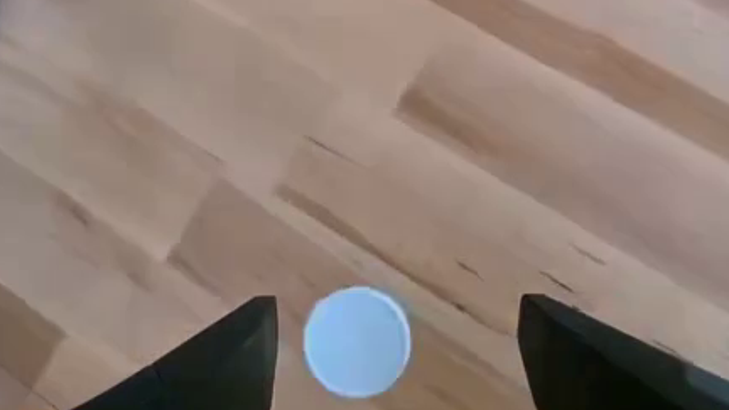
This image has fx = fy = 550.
Input: Please report the distance between the lens and the spot at (596, 361).
Output: 7.7 cm
Input: Estimate how far from the lens the spot at (446, 167) is.
Output: 19.2 cm
Input: The spot at (149, 388) or the spot at (80, 149), which one's closer?
Output: the spot at (149, 388)
Input: i need the depth for the spot at (495, 63)
Output: 19.4 cm
Input: Tell me if the spot at (235, 282) is beyond 46 cm from the camera.
Output: no
